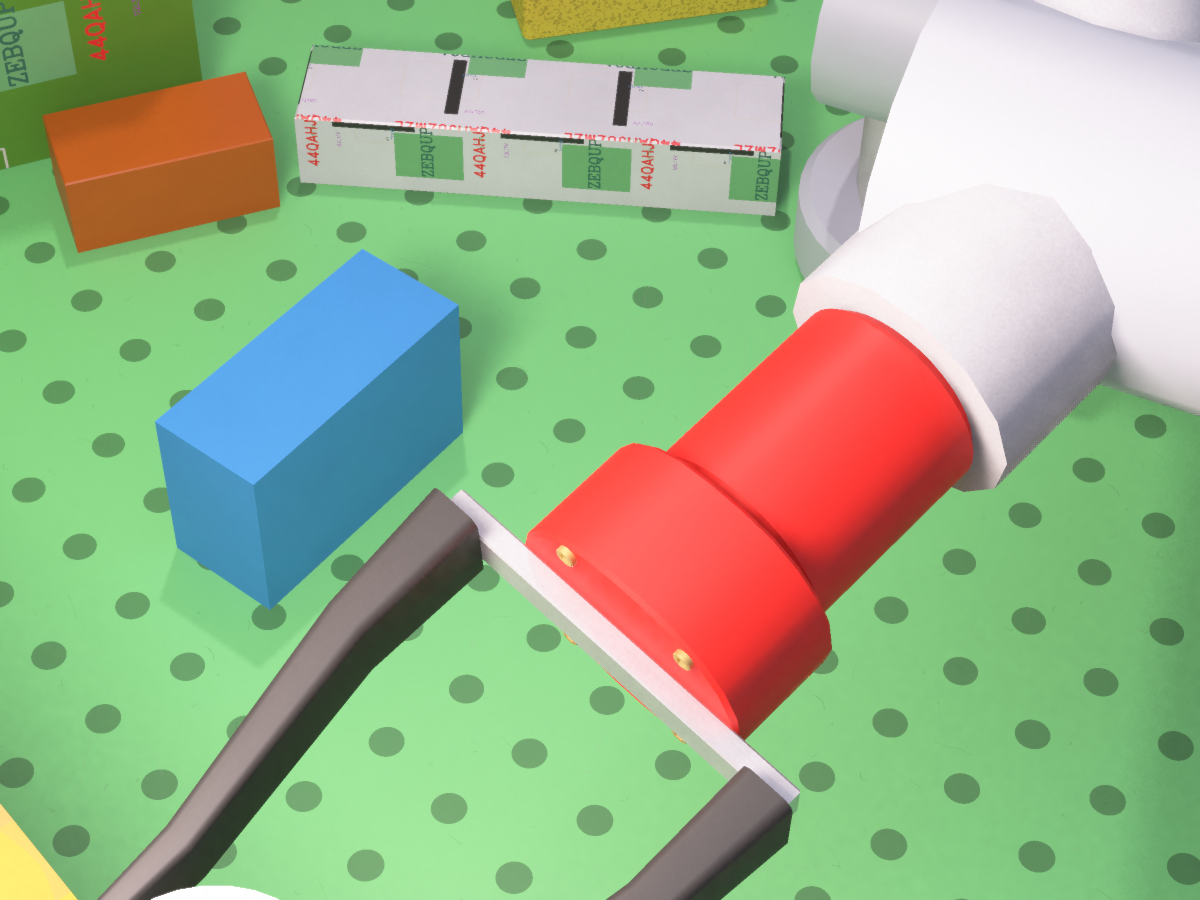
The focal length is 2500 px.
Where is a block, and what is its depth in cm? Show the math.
Location: (162, 161)
Edges: (57, 184), (271, 135)
Apparent size = √((271 − 57)² + (184 − 135)²) = 220 px
Actual size ≈ 8.7 cm
Distance from the camera = focal length × actual size / apparent size = 2500 × 8.7 / 220 = 98.9 cm
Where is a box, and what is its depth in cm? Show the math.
Location: (541, 129)
Edges: (296, 112), (780, 146)
Apparent size = √((780 − 296)² + (146 − 112)²) = 485 px
Actual size ≈ 19.7 cm
Distance from the camera = focal length × actual size / apparent size = 2500 × 19.7 / 485 = 101.5 cm
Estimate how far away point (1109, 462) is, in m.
0.953
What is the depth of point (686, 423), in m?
0.962
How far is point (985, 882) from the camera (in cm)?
83.1
